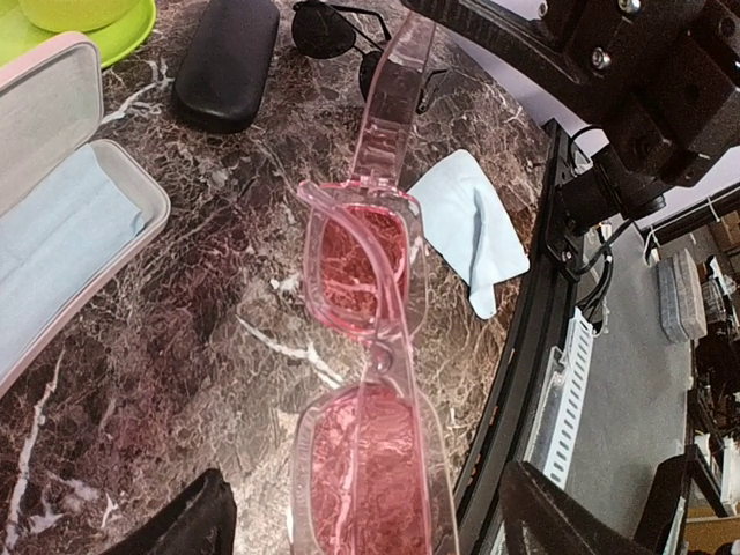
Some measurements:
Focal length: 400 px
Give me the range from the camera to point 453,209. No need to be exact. Approx. 0.33 m.
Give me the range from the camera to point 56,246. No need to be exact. Approx. 0.16 m.
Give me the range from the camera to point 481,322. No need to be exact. Approx. 0.30 m.
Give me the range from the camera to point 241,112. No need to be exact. Approx. 0.22 m.
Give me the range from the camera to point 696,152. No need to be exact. Approx. 0.08 m.
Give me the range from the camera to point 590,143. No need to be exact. Approx. 0.58 m.
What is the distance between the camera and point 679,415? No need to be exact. Approx. 0.48 m.
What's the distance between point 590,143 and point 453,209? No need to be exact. Approx. 0.43 m.
